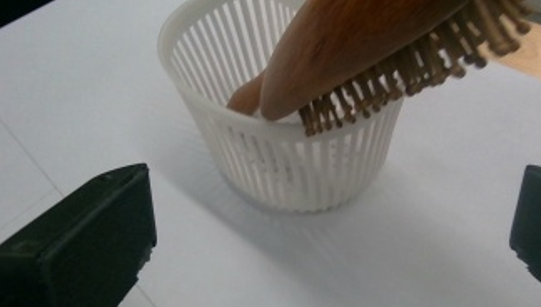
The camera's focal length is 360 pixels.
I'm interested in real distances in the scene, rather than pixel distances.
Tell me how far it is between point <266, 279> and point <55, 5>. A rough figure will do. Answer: 406 millimeters
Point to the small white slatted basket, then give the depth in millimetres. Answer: <279, 150>, 170 millimeters
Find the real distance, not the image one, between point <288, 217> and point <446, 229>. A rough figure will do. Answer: 97 millimeters
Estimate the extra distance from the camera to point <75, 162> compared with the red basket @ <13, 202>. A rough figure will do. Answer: no red basket in this image
